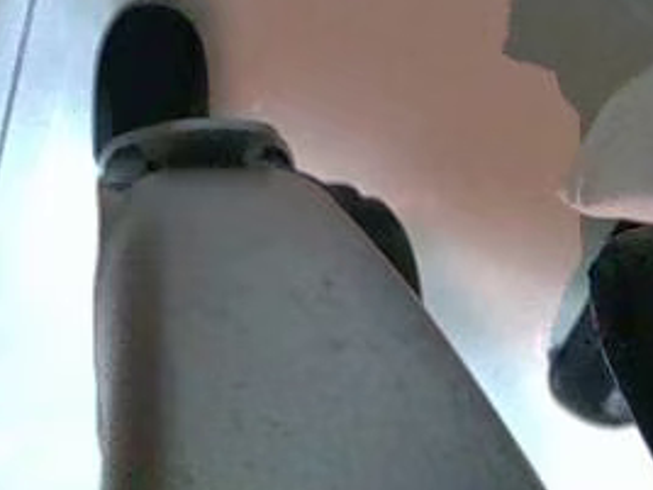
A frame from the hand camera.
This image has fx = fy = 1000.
From where this photo was taken, how far away is the surface at (259, 383)? In centimetres, please.
Answer: 14.8
I'd like the distance from the camera to the surface at (20, 232). In centimetres, please.
Answer: 60.2
What's the range from the camera to the surface at (208, 388)? In centimetres, please.
Answer: 14.9
